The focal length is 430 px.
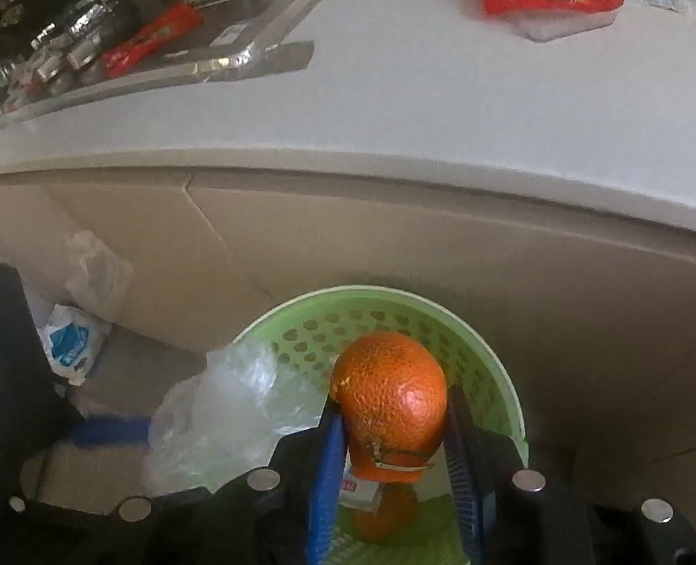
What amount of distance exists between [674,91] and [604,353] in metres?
0.24

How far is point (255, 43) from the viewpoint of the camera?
30.7 centimetres

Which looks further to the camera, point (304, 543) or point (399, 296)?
point (399, 296)

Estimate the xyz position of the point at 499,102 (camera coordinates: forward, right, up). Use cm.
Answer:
(21.8, 8.4, 10.4)

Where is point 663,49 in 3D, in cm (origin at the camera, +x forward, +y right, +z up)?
(22.4, 23.2, 18.3)

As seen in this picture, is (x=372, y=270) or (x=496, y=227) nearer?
(x=496, y=227)

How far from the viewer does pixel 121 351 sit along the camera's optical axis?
1274 mm

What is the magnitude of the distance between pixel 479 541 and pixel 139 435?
226 millimetres

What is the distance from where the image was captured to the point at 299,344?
0.40m

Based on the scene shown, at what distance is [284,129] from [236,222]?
129 millimetres

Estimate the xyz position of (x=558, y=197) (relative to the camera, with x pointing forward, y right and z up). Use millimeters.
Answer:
(192, 104, 43)

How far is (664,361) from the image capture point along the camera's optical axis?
0.30m

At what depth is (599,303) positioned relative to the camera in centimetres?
27.1

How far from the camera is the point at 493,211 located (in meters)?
0.24

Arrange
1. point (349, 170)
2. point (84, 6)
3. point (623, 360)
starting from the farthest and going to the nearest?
1. point (84, 6)
2. point (623, 360)
3. point (349, 170)

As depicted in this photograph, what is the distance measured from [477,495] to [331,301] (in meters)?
0.29

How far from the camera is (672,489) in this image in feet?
1.03

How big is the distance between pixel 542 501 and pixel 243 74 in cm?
32.7

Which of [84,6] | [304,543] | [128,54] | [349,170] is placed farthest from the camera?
[84,6]

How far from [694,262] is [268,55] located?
0.34 m

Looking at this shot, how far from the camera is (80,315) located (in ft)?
3.94

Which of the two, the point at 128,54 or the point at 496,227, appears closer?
the point at 496,227

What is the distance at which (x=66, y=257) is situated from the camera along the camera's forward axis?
0.96 meters
